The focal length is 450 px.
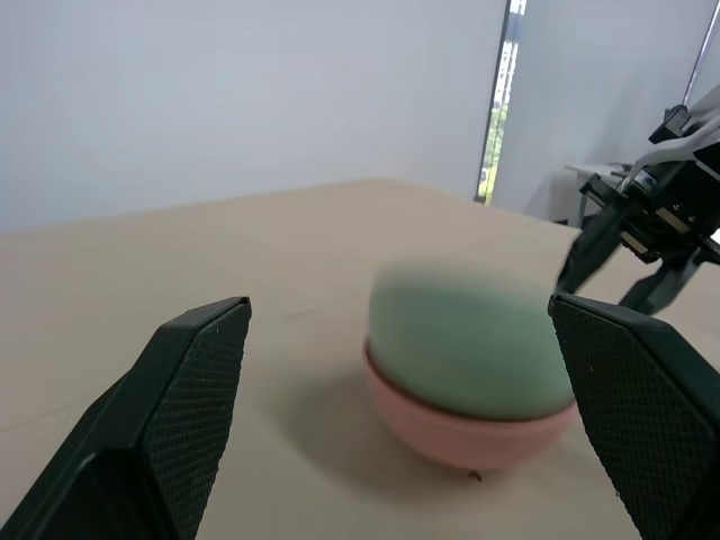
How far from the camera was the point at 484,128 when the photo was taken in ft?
3.88

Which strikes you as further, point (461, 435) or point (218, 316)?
point (461, 435)

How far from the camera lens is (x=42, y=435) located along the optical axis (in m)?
0.26

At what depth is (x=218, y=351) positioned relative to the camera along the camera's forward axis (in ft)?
0.27

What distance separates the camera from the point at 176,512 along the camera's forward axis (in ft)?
0.21

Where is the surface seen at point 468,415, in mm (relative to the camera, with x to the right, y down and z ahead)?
(53, 70, 216)

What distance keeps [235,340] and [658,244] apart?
0.25m

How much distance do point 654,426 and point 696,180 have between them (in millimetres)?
221

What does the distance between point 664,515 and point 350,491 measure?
0.634ft

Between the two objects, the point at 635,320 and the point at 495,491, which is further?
the point at 495,491

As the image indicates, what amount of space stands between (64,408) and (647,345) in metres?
0.32

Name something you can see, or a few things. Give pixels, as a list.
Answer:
- green bowl [466,342]

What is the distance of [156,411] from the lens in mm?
60

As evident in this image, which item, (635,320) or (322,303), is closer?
(635,320)

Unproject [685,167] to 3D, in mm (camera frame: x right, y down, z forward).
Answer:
(170, -55, 229)

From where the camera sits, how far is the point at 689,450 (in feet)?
0.20

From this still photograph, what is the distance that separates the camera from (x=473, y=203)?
83.8 cm

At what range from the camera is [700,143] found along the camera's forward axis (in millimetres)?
224
